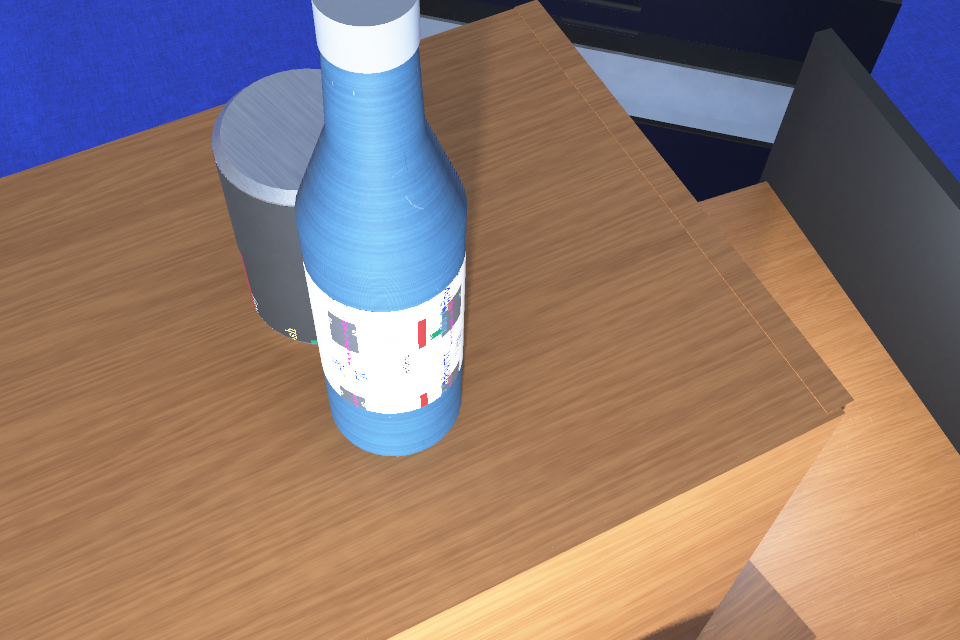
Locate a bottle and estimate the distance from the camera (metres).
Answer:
(382, 235), 0.349 metres

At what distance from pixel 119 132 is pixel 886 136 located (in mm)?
1650

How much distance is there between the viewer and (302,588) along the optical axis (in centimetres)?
44.0

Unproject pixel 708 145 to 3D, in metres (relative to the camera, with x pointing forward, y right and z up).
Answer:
(1.695, 0.360, 0.275)

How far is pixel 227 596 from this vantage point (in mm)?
437

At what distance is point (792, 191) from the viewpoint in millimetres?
1261

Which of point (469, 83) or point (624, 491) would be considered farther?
point (469, 83)

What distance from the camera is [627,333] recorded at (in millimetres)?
513

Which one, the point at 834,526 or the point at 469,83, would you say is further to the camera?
the point at 834,526

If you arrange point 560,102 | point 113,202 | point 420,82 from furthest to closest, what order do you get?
point 560,102 > point 113,202 > point 420,82

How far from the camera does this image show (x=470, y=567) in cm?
44.7

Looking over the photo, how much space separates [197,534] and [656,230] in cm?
26.6

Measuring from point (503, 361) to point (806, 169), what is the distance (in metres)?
0.824

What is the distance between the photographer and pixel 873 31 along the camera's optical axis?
1465 mm

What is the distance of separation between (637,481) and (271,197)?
0.198 m

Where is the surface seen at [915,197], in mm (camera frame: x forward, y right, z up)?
(1054, 427, 120)

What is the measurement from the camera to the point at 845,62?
1.103 meters

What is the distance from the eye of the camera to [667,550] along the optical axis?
1.754ft
